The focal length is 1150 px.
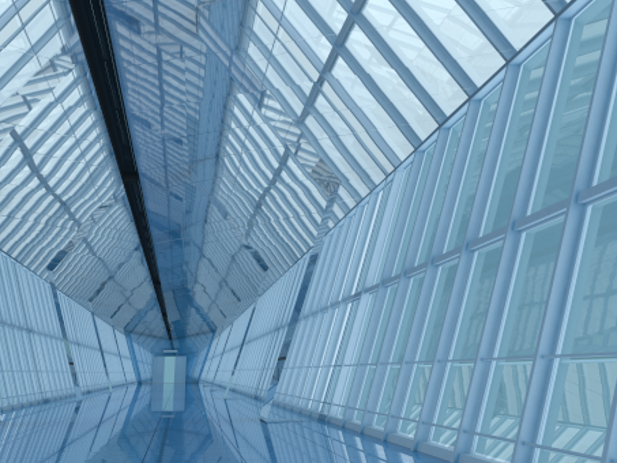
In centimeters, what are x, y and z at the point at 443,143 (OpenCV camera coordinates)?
(210, -136, 1806)

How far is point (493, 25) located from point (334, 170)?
884cm

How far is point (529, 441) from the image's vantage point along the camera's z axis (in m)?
9.60

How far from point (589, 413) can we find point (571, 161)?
21.5ft

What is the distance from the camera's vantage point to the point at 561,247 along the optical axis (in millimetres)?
9772

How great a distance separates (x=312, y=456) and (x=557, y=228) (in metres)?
16.4

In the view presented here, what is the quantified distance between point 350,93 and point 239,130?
1.76 meters

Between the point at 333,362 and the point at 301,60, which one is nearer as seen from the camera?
the point at 301,60

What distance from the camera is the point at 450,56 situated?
517 inches

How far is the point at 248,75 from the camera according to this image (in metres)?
12.2

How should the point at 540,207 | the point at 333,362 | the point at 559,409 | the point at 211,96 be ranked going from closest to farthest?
the point at 211,96 < the point at 333,362 < the point at 559,409 < the point at 540,207

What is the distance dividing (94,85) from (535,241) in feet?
57.3

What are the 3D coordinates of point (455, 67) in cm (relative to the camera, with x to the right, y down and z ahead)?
(178, -196, 1381)

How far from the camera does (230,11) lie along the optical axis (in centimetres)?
974

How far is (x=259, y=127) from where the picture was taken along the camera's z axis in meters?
15.2

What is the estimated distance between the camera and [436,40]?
12.2 m

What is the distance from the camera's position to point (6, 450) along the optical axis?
583 inches

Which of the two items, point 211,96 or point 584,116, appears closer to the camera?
point 211,96

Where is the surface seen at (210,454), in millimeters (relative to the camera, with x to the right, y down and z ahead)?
(-1043, 2339, 13493)

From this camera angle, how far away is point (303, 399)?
21917 millimetres

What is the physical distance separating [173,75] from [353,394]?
30.0ft

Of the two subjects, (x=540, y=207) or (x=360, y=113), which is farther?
(x=540, y=207)

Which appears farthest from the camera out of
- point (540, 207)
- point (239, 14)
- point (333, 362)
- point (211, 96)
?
point (540, 207)
